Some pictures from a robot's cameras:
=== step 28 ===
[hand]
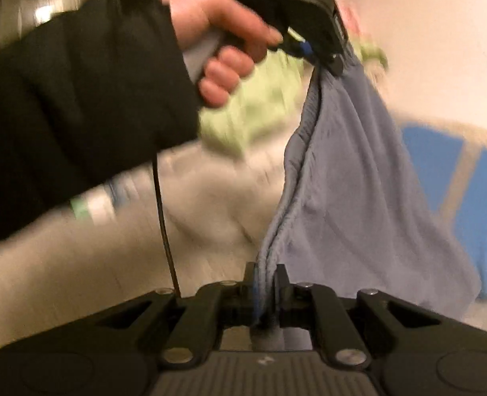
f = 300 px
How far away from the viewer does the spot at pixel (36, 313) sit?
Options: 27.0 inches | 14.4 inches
14.4 inches
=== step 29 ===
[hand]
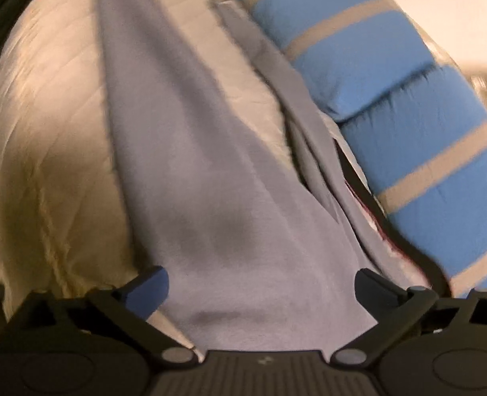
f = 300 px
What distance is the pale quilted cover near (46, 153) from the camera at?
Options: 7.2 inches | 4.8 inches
7.2 inches
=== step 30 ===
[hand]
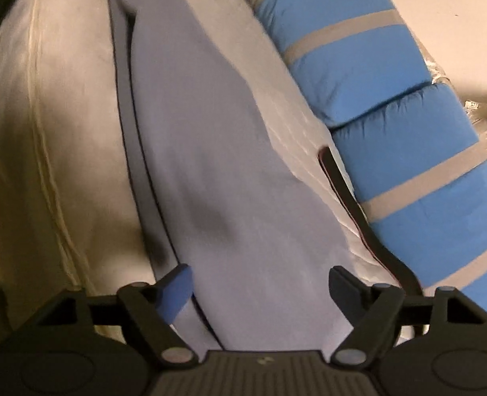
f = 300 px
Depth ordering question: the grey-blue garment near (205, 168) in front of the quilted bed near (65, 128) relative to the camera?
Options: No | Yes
No
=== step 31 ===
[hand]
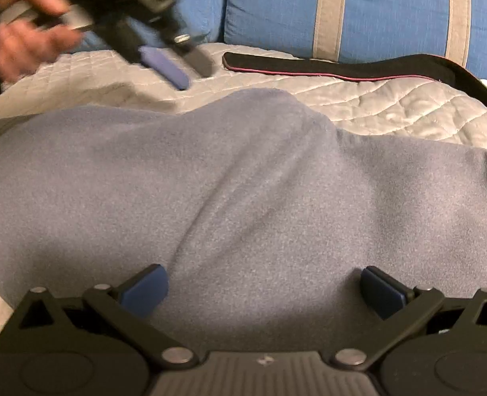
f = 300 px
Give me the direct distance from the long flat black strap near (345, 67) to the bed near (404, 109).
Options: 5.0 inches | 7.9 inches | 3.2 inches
5.0 inches
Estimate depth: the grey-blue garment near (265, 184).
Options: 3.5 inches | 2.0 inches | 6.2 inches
6.2 inches
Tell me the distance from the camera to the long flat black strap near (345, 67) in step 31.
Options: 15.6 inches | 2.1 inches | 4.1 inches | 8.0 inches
15.6 inches
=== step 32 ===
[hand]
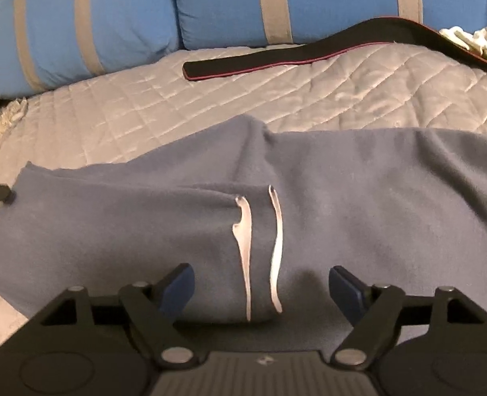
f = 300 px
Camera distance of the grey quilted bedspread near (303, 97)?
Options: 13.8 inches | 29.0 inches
13.8 inches
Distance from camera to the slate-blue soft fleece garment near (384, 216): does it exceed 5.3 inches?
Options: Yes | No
Yes
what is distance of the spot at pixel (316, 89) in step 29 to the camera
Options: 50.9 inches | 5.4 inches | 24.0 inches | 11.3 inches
24.0 inches
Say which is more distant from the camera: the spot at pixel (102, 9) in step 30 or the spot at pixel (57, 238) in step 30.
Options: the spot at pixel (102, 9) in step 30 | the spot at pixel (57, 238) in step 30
the spot at pixel (102, 9) in step 30
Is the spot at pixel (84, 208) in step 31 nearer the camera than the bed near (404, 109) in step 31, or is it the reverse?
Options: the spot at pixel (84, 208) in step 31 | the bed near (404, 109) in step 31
the spot at pixel (84, 208) in step 31
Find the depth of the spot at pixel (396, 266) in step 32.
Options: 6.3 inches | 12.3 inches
6.3 inches
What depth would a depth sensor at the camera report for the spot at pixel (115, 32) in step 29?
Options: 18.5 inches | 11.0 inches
11.0 inches
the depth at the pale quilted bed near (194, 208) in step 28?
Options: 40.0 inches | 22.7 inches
22.7 inches
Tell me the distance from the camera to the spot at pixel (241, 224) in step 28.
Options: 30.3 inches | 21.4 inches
21.4 inches
